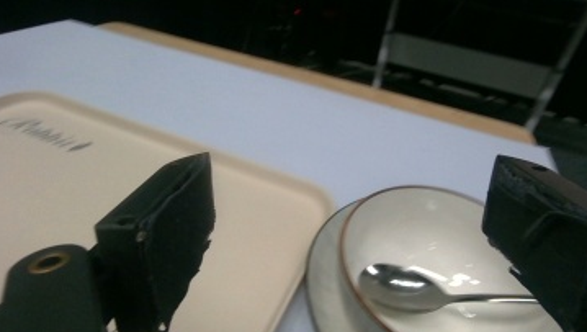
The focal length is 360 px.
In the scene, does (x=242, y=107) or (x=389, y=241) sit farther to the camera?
(x=242, y=107)

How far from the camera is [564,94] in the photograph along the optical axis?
1.796 meters

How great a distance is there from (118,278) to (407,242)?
0.193m

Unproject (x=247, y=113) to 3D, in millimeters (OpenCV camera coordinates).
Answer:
(-55, -64, 435)

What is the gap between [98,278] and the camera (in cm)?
6.5

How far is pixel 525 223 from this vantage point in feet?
0.252

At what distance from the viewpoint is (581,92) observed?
1.753 metres

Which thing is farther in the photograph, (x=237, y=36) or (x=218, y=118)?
(x=237, y=36)

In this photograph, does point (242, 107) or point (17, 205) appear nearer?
point (17, 205)

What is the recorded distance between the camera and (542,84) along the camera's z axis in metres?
1.501

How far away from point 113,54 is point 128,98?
0.154m

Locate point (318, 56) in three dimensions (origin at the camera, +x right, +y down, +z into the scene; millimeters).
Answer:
(157, -692, 2224)

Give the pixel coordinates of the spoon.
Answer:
(409, 285)

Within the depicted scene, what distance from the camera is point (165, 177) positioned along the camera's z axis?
81 millimetres

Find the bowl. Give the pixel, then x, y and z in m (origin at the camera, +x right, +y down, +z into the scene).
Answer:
(425,239), at (0.085, 0.047, 0.223)

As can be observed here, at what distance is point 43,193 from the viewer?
0.976ft

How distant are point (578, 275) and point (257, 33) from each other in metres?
1.784

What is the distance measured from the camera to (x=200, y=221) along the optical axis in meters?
0.086

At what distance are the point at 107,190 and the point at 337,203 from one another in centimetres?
19.6
